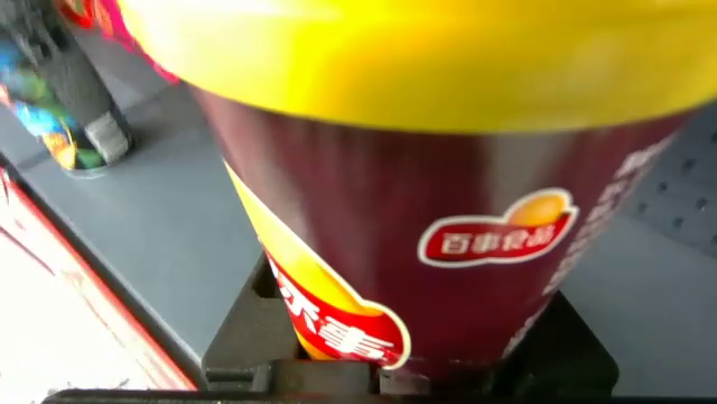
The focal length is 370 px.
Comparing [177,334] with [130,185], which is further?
[130,185]

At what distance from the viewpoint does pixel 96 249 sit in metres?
0.273

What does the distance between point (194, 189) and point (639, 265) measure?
0.349 m

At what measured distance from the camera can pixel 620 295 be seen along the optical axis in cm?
25.4

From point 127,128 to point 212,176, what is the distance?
90mm

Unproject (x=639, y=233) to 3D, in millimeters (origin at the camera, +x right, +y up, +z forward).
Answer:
(218, -22, 286)

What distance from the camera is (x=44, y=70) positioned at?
0.819 feet

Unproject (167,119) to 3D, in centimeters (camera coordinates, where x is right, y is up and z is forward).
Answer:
(-18.8, 8.5, 36.7)

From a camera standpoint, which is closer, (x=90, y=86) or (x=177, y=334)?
(x=177, y=334)

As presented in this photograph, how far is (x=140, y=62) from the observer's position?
17.11 inches

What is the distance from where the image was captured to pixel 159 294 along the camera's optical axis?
250 millimetres

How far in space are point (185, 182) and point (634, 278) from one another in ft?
1.161

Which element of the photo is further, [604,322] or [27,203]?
[27,203]

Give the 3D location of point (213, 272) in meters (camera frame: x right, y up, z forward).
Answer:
(-0.101, -0.047, 0.261)

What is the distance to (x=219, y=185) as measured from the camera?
0.313 metres

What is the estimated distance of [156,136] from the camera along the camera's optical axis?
1.152 ft

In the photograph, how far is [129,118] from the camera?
1.208ft

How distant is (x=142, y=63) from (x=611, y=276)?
51.2 centimetres

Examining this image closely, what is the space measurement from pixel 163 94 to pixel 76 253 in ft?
0.630

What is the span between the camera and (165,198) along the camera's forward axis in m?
0.304

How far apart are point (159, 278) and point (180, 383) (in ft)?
0.240
